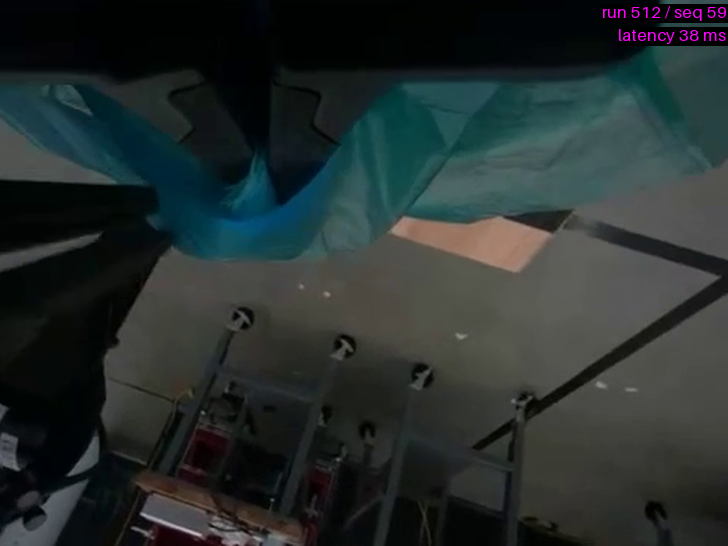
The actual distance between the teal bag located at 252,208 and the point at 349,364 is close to 2.8m.
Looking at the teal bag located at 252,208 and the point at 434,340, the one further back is the point at 434,340.
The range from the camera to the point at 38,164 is 2.1m.
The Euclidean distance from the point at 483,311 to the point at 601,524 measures 2.8m.
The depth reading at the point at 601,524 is 3.9m.
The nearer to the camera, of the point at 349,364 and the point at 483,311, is the point at 483,311.
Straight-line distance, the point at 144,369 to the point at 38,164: 2.1m.
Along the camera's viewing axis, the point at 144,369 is 3.7m out.
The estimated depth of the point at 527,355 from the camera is 2.3m.
